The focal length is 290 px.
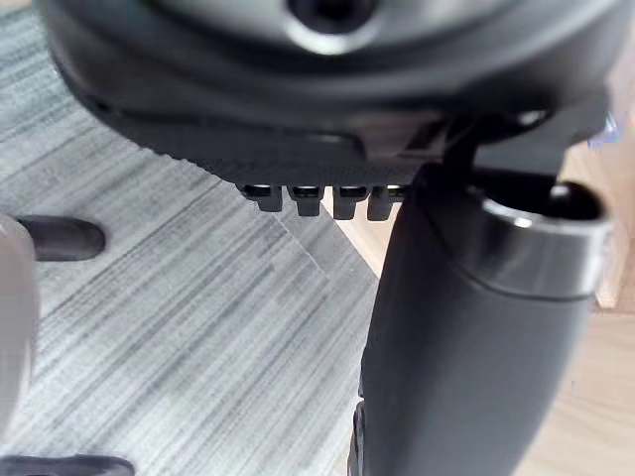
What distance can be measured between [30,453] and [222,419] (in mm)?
279

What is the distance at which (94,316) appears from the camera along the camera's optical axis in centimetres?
47.0

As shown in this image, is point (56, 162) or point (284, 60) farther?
point (56, 162)

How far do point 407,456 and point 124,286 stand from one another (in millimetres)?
559

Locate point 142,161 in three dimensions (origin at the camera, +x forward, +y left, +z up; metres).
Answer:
(0.514, 0.324, 0.160)

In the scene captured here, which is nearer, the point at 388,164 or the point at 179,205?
the point at 388,164

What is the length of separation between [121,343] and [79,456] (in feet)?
0.579

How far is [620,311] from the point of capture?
0.432 m

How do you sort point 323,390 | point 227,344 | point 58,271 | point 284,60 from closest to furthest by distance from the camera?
point 284,60 < point 58,271 < point 227,344 < point 323,390

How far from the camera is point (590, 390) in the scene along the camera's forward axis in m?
0.408

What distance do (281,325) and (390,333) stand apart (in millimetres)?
599

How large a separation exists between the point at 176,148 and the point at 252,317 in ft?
1.896

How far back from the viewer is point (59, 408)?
441 mm

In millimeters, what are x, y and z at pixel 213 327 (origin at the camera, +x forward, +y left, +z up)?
(562, 219, -141)

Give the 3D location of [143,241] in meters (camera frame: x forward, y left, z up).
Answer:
(0.510, 0.319, 0.020)

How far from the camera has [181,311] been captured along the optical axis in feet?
1.754

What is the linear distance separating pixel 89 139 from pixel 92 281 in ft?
0.751

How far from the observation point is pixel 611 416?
1.229 feet

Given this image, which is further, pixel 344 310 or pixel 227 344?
pixel 344 310

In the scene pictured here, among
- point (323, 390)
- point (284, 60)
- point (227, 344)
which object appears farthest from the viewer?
point (323, 390)

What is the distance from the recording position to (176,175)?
540 mm

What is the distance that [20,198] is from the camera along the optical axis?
42.9 cm

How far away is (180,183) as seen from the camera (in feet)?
1.781
